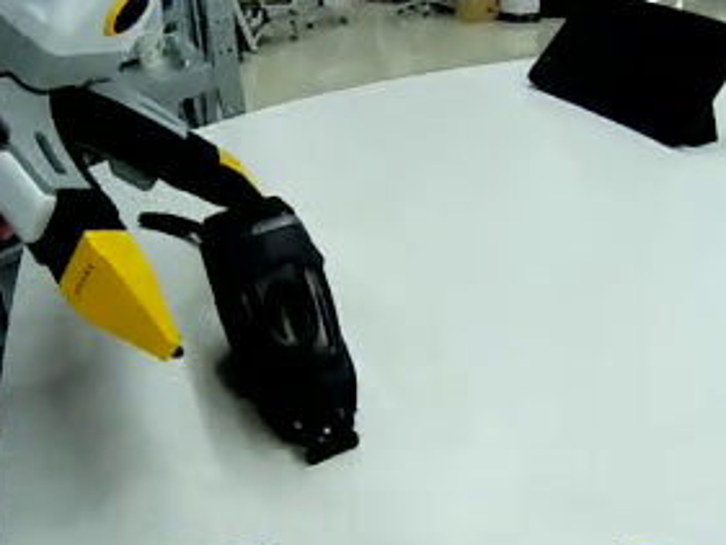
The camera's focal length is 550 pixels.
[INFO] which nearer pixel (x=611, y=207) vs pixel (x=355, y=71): pixel (x=611, y=207)
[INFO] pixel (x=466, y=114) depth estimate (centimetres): 53.0
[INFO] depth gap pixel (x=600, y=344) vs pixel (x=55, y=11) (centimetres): 8.4
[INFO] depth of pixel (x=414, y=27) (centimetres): 423.2
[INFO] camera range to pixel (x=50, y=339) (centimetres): 30.5
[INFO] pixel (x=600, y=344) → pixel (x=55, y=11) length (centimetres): 29.3
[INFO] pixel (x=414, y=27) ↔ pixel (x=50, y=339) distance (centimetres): 448.4
